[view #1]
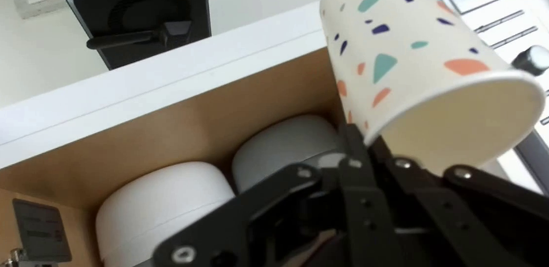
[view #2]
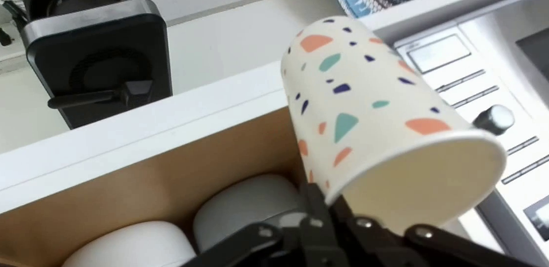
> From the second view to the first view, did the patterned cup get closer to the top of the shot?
yes
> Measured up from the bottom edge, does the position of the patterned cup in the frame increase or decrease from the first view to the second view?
decrease
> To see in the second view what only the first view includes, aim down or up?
down
